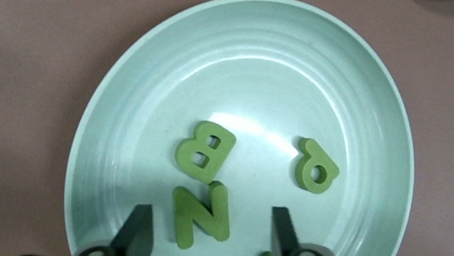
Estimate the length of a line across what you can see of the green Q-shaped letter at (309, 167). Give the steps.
True size ≈ 2.4 cm
Opposite edges: (296, 179), (326, 153)
Size in the image = √((326 − 296)² + (179 − 153)²) = 40 px
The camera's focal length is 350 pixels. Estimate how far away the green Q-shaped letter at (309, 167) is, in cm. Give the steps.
Distance = focal length × true size / size in the image = 350 × 2.4 / 40 = 21.0 cm
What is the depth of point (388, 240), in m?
0.21
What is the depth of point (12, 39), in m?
0.17
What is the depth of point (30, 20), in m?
0.17
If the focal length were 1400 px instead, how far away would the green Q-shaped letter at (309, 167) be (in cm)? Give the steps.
Distance = focal length × true size / size in the image = 1400 × 2.4 / 40 = 84.0 cm
